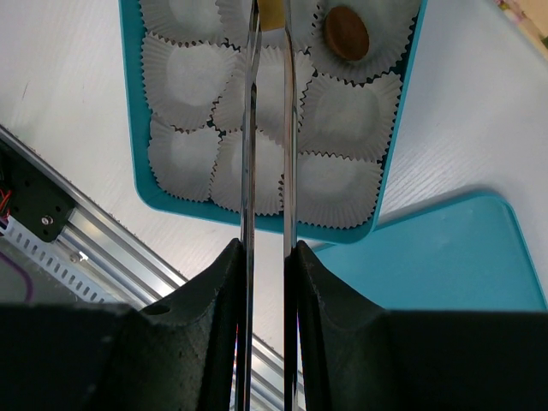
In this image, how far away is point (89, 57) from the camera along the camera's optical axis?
0.941 ft

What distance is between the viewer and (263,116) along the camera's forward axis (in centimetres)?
24.9

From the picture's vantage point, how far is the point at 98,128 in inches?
12.30

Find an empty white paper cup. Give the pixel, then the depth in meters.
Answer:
[193,68], 0.264 meters

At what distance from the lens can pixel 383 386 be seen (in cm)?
3.6

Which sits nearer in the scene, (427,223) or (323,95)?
(323,95)

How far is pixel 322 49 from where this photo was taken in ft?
0.73

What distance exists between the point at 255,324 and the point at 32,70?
12.92 inches

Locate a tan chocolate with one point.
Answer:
(271, 12)

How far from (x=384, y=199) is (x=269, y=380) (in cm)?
25.8

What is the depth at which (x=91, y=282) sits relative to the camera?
1.287 ft

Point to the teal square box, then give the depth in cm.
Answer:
(133, 128), 24.4 cm

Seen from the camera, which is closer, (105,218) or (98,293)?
(105,218)

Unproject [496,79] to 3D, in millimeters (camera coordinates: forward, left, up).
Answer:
(225, -150, 85)

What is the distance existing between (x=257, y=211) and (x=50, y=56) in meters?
0.23

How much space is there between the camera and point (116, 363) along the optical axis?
1.24 inches

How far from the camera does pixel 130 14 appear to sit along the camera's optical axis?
0.716 ft

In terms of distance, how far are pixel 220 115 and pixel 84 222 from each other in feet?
0.71

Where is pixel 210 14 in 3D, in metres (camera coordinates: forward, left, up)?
(0.246, 0.048, 0.141)

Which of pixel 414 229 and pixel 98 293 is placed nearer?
pixel 414 229
